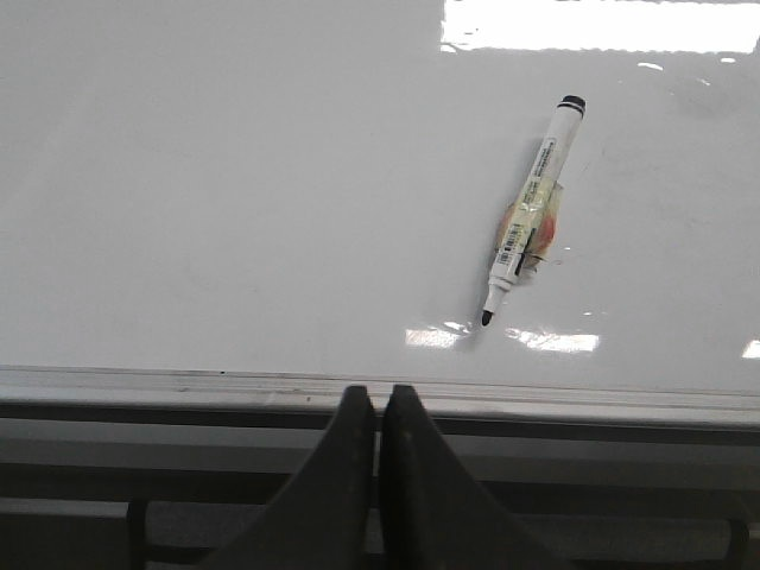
Does the marker measure wider than 3 cm across?
A: Yes
B: No
-> B
Figure out the length of the marker.
A: 7.6 cm
B: 4.2 cm
C: 13.5 cm
-> C
Along the viewing direction, how far away is the marker?
A: 31.8 cm
B: 96.6 cm
C: 55.4 cm
-> A
